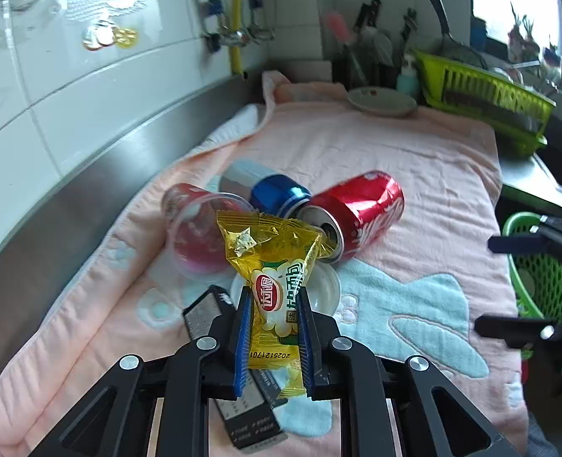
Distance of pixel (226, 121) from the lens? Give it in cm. 44.1 centimeters.
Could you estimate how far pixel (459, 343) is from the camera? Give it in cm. 17.1 centimeters.
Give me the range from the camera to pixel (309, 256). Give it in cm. 12.9 centimeters.
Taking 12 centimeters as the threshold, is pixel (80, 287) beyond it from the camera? Yes.
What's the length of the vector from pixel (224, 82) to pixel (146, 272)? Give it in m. 0.398 meters.
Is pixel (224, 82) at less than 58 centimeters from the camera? Yes.
